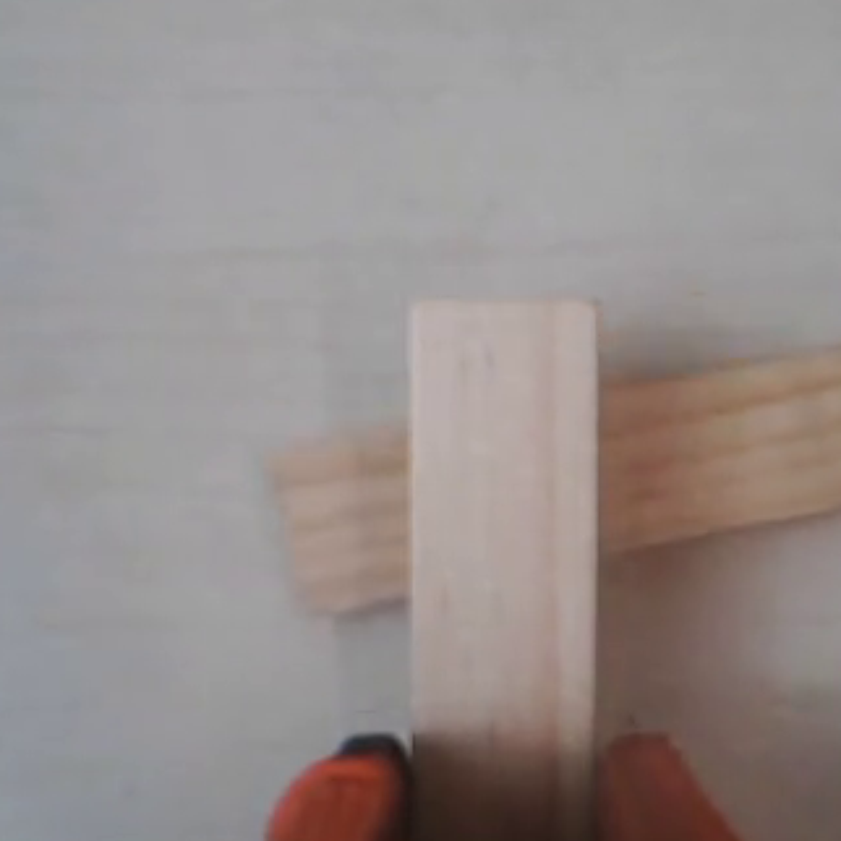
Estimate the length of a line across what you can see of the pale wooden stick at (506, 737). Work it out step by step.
Actual span: about 1.5 cm
Opposite edges: (413, 737), (591, 737)
Span in pixels = 591 - 413 = 178 px
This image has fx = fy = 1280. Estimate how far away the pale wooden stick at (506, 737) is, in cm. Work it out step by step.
Depth = focal length * actual span / span in pixels = 1280 * 1.5 / 178 = 10.8 cm
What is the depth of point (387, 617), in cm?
14.0
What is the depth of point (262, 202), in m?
0.14
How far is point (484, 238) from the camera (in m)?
0.14
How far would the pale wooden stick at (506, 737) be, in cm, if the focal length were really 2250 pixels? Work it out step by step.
Depth = focal length * actual span / span in pixels = 2250 * 1.5 / 178 = 19.0 cm
